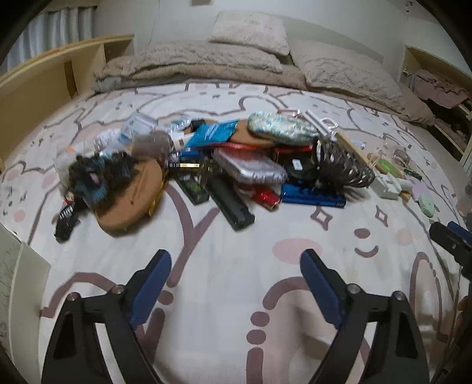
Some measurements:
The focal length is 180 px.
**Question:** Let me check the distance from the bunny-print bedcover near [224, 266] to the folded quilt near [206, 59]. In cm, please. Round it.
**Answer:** Around 73 cm.

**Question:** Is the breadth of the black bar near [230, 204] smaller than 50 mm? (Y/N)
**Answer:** Y

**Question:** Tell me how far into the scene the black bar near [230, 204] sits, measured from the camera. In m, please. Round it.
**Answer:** Looks like 0.18 m.

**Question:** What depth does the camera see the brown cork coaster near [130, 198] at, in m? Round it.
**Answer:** 0.17 m or so.

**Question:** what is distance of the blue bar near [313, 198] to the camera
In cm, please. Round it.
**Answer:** Roughly 19 cm.

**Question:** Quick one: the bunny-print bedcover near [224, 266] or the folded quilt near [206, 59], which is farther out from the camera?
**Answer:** The folded quilt lies farther out.

